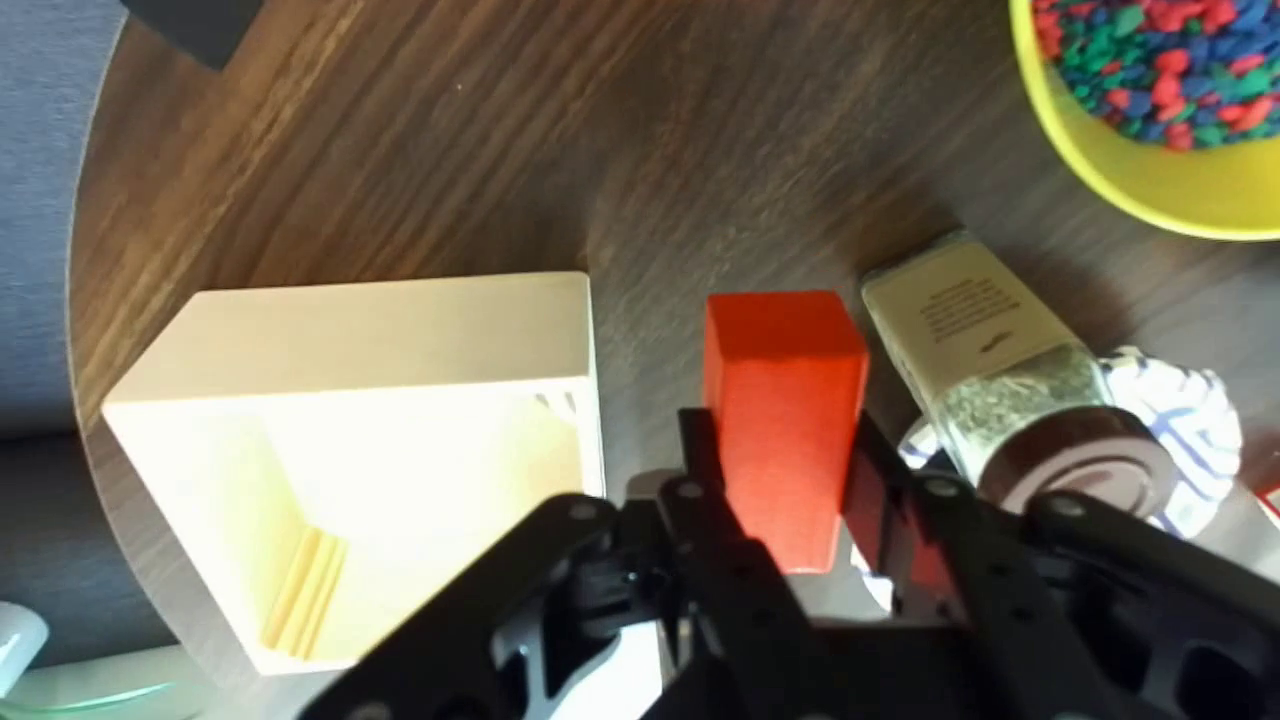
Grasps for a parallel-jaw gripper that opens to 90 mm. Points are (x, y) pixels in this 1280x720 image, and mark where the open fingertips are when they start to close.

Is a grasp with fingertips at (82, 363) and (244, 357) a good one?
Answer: No

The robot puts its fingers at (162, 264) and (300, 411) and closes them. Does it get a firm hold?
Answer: Yes

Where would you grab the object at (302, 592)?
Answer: [[537, 423], [649, 402]]

